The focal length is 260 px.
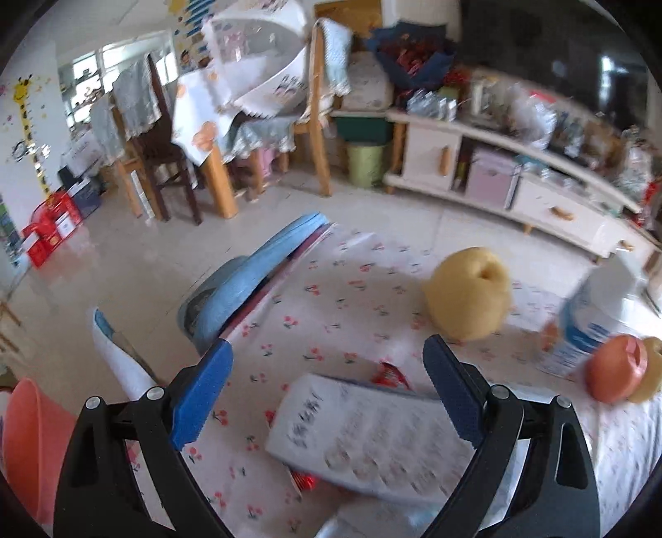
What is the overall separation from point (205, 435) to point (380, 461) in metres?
0.150

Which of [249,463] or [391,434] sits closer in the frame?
[391,434]

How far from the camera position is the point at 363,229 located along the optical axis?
3.522ft

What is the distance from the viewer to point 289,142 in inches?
42.92

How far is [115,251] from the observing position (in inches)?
47.32

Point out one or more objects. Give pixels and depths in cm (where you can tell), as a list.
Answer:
- red wrapper (387, 375): 19.2 cm
- yellow pear (470, 294): 17.6 cm
- red apple (615, 368)
- blurred carton (363, 435): 10.4 cm
- pink bucket (29, 438)
- cherry-print tablecloth (331, 306): 24.9 cm

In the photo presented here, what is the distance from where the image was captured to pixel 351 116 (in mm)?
1114

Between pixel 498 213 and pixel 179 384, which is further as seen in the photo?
pixel 498 213

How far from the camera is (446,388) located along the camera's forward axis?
0.084m

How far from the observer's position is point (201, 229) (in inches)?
47.58

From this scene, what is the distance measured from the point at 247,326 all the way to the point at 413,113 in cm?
109.0

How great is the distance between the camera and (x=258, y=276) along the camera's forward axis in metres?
0.270

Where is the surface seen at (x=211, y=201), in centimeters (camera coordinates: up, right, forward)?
(42.2, -71.1, 140.0)

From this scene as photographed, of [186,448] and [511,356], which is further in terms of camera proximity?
[511,356]

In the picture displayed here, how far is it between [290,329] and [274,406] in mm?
76

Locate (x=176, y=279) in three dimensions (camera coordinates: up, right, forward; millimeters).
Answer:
(-42, -654, 965)

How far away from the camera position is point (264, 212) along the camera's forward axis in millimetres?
1248

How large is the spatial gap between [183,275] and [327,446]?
108.0 cm
